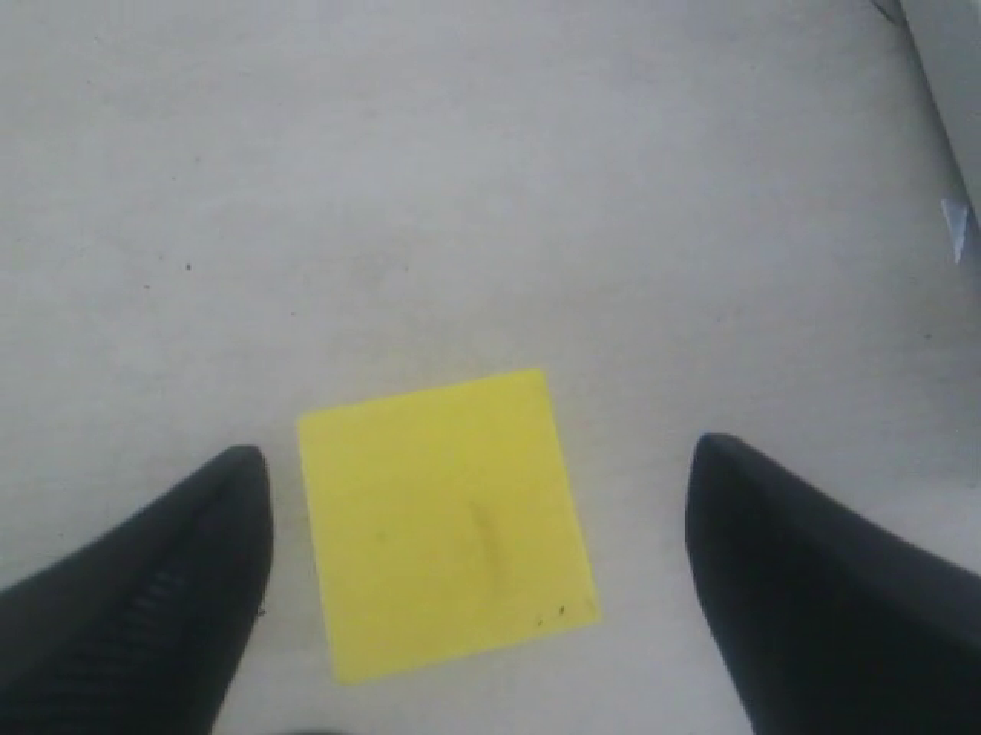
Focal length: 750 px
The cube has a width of 58 mm.
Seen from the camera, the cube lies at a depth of 166 mm.
